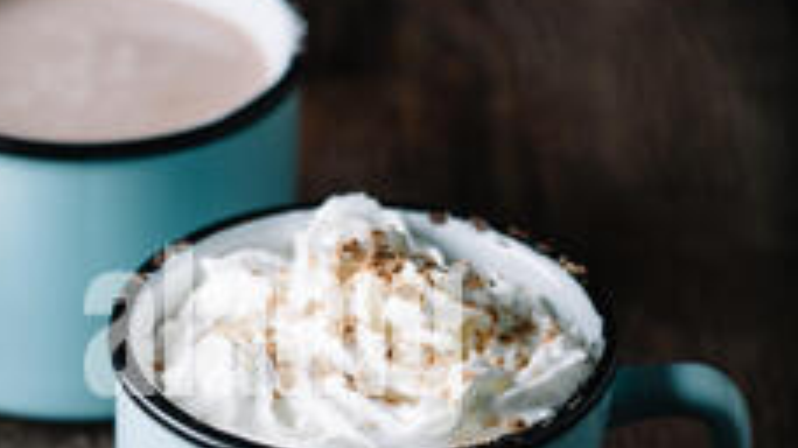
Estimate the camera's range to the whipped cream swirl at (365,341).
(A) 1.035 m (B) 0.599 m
(B)
